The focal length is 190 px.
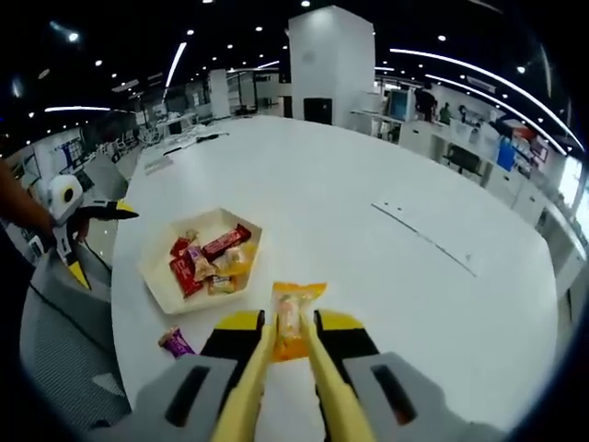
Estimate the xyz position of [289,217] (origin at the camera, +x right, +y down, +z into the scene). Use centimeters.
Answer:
(-0.3, -1.7, 38.7)

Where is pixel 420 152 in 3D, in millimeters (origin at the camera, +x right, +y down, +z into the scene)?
(1466, -837, 1724)

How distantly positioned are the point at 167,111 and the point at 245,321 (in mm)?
6854

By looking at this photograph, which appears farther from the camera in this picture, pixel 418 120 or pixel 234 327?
pixel 418 120

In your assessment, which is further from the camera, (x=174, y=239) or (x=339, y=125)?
(x=339, y=125)

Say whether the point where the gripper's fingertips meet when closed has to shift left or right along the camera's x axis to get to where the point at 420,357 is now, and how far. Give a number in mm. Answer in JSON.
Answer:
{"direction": "right", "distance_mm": 152}

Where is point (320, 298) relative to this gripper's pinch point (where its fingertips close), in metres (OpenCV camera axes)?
(0.029, 0.043, 0.120)

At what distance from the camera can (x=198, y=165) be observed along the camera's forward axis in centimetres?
66.6

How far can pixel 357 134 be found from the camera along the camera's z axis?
95.7 centimetres

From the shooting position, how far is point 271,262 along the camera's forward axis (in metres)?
0.299

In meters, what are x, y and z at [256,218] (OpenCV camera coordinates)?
(-0.070, -0.015, 0.388)

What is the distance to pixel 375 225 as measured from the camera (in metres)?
0.362

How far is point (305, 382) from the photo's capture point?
162 mm

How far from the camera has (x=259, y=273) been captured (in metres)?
0.283

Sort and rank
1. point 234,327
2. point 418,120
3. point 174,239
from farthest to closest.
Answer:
point 418,120 → point 174,239 → point 234,327

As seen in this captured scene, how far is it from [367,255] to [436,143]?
236.1cm

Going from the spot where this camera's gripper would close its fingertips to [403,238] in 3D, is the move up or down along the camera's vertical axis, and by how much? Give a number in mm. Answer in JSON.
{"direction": "up", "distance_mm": 31}

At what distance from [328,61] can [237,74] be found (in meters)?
4.307

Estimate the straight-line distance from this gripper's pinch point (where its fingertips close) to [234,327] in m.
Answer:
0.060

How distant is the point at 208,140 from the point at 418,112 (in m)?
3.194

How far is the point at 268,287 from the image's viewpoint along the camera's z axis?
265 millimetres

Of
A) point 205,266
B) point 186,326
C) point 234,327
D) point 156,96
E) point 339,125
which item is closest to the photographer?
point 234,327

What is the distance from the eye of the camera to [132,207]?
0.460m

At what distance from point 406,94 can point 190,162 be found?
225.3 cm

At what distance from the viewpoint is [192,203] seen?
450 mm

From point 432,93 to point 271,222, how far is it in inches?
186.60

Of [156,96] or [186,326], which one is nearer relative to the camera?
[186,326]
